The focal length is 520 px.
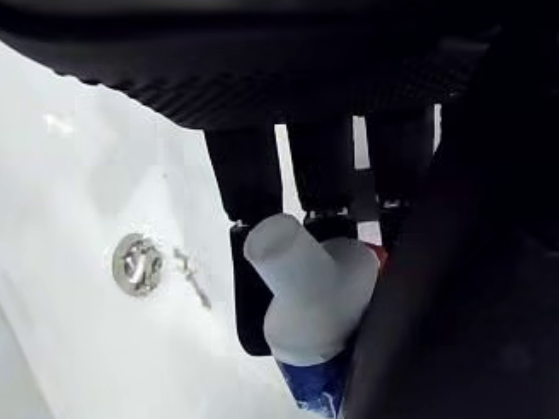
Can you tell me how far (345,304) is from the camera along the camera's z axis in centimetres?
10.5

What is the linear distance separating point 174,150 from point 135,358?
0.184 metres

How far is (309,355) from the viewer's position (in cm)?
10.7

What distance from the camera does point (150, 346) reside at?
0.453 meters

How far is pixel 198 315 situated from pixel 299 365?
422mm

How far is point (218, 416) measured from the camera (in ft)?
1.639

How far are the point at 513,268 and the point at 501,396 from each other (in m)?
0.019

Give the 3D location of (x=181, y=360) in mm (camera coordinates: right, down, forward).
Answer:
(-91, 143, 491)

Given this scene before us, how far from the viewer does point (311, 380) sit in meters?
0.109

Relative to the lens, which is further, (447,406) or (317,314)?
(317,314)

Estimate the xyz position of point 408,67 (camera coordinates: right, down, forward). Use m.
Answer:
(0.015, -0.017, 0.062)

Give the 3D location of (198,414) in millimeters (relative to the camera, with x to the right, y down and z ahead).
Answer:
(-77, 196, 488)

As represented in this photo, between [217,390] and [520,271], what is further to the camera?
[217,390]

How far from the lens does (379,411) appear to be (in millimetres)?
67

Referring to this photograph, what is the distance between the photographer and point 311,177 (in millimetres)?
137

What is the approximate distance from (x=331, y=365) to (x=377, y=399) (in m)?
0.040

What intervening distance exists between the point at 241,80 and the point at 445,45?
0.028m

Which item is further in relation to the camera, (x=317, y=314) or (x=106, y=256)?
(x=106, y=256)

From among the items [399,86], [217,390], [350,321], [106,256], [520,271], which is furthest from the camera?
[217,390]

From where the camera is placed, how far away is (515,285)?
0.046 meters

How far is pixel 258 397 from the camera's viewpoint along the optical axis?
1.754 ft

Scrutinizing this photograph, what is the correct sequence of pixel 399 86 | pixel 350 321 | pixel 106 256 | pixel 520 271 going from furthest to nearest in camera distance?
pixel 106 256 > pixel 350 321 > pixel 399 86 > pixel 520 271
